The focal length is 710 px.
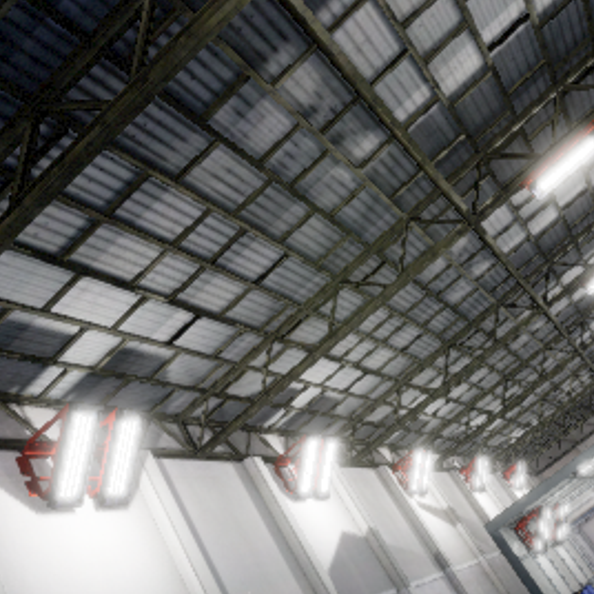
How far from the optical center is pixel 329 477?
1855 cm

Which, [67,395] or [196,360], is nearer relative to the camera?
[67,395]

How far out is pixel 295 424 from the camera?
19.9 m

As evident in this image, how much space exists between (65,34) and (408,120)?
5925 mm

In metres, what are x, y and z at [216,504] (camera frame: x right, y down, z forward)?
(-1.58, 4.25, 14.55)

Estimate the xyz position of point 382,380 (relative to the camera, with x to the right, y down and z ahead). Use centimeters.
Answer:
(261, 248, 2073)

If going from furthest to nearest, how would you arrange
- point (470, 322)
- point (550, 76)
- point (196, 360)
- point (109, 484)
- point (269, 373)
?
point (470, 322), point (269, 373), point (196, 360), point (550, 76), point (109, 484)

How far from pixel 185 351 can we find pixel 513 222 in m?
8.55

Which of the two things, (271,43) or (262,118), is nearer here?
(271,43)

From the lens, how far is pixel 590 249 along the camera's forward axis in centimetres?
2140

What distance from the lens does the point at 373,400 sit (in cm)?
2143

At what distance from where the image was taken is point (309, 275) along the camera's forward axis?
14.2 meters

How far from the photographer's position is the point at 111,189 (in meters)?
9.92

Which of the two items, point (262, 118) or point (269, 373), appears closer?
point (262, 118)

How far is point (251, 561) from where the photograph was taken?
46.0 ft

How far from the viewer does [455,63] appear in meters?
11.4

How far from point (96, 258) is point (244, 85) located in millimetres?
3370

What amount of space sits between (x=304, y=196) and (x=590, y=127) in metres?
5.38

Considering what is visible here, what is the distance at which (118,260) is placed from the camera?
11.1m

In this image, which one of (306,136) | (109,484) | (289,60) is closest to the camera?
(289,60)

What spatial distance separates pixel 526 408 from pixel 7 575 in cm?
2878

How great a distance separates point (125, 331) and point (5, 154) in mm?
4610

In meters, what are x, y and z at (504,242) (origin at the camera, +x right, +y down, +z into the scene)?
(5.35, -1.37, 17.71)
